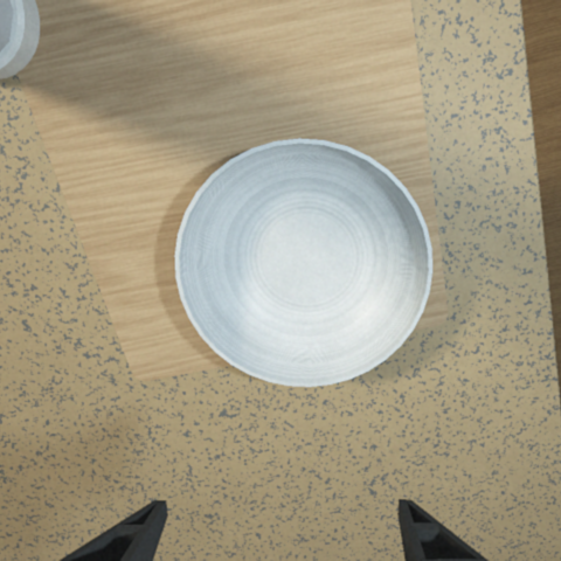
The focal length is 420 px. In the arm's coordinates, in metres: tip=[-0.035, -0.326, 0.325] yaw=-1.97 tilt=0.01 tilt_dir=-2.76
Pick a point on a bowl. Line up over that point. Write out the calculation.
Bowl: pixel (303, 262)
Where the gripper would land: (308, 265)
Offset right in the image ≈ -0.004 m
Offset up in the image ≈ 0.003 m
Image right, in the arm's axes = (cos(yaw), sin(yaw)) = (cos(-1.97), sin(-1.97)) = (-0.389, -0.921)
Image up, in the arm's axes = (-sin(yaw), cos(yaw)) = (0.921, -0.389)
Move = offset right · image right + offset up · image up = -0.004 · (-0.389, -0.921) + 0.003 · (0.921, -0.389) = (0.004, 0.003) m
Goal = tip + move = (-0.035, -0.326) + (0.004, 0.003) = (-0.031, -0.323) m
Length of the move = √(0.004² + 0.003²) = 0.005 m
Lined up to begin with (within 0.02 m)? 0.005 < 0.02, so yes
